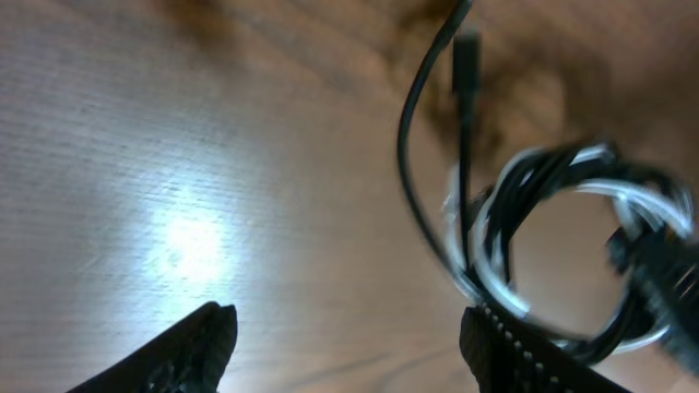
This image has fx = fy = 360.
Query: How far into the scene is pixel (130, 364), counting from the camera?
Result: About 0.061 m.
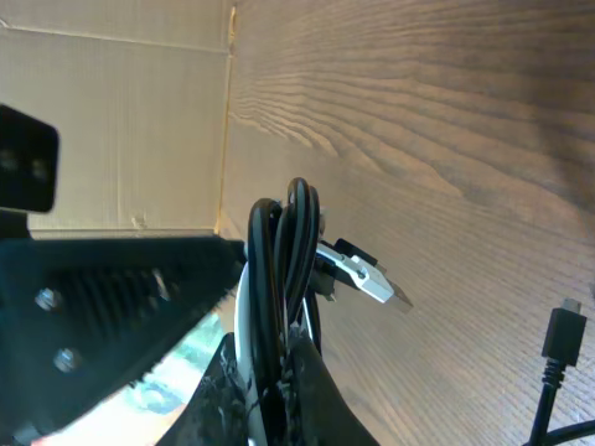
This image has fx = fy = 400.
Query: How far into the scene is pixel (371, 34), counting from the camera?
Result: About 0.330 m.
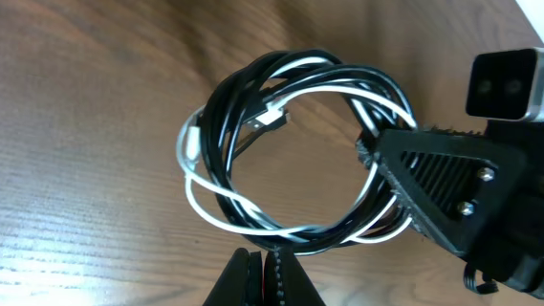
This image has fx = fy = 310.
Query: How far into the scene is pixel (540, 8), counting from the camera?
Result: About 0.597 m.
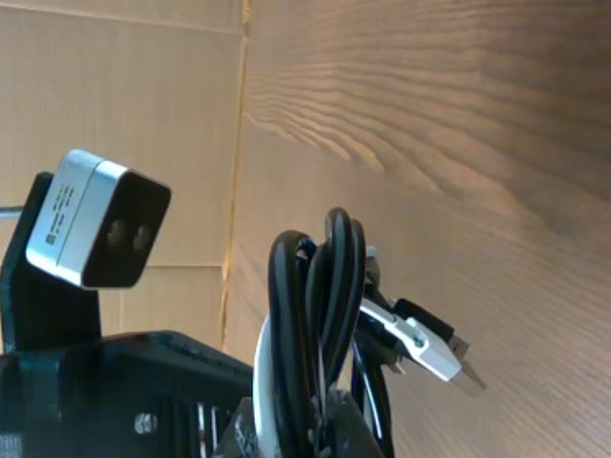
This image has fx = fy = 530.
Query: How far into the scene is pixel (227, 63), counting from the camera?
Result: About 0.841 m.
